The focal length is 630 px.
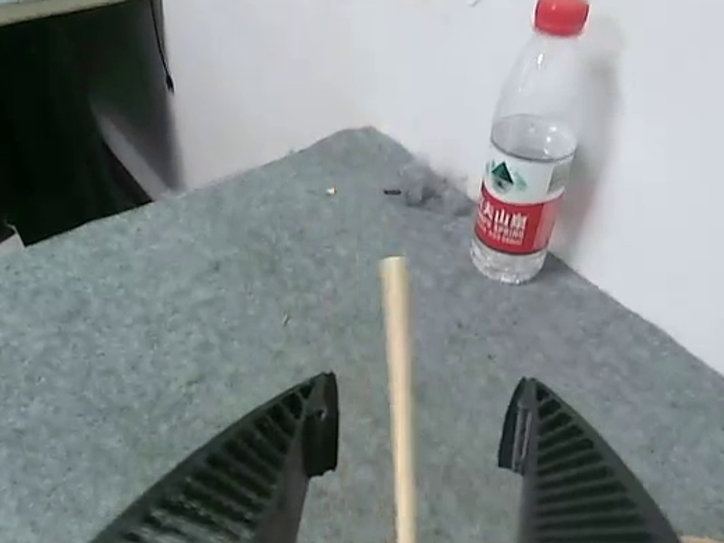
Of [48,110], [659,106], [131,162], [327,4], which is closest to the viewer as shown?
[659,106]

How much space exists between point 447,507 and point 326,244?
28.3 cm

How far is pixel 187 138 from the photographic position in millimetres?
1398

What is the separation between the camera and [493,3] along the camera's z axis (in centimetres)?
54.8

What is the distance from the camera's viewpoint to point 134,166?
1.81 m

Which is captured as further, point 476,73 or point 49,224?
point 49,224

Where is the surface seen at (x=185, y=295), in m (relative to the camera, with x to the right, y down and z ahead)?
(-0.154, 0.021, 0.559)

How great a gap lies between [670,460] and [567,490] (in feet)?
1.30

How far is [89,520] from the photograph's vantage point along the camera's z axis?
408 mm

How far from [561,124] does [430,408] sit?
0.24 meters

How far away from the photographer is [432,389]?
0.48m

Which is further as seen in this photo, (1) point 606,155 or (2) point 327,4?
(2) point 327,4

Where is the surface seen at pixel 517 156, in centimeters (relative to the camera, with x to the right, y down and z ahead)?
(12.1, -8.9, 48.5)

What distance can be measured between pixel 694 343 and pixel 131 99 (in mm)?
1490

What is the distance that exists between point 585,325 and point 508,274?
0.08 m

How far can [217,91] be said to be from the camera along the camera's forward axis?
1.15 meters

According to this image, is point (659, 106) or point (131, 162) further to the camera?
point (131, 162)

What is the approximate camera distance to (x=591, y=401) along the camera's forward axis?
18.45 inches

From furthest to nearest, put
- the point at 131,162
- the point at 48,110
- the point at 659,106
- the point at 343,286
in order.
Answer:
the point at 131,162, the point at 48,110, the point at 343,286, the point at 659,106

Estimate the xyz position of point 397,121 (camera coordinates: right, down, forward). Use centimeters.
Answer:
(4.1, -17.5, 73.1)

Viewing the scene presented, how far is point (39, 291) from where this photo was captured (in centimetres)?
56.0

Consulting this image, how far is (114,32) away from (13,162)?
39.9 cm

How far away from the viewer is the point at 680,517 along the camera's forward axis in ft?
1.32
